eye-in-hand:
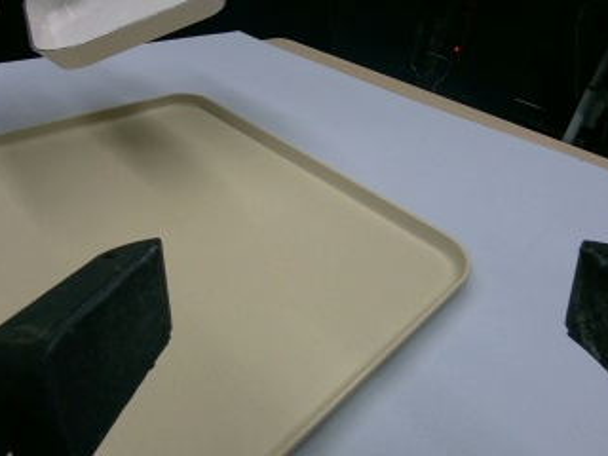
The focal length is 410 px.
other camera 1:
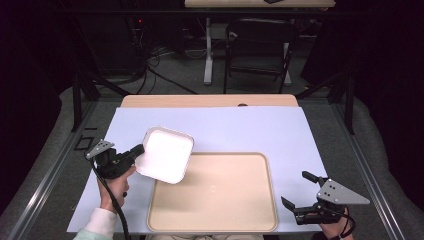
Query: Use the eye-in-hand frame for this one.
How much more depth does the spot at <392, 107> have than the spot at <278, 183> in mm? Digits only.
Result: 155
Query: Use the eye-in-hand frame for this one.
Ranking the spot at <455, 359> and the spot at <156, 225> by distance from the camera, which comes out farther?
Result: spot at <156, 225>
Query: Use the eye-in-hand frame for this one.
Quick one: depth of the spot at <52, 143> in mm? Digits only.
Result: 395
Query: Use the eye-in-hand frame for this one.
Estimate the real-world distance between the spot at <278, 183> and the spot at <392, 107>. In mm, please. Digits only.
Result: 234
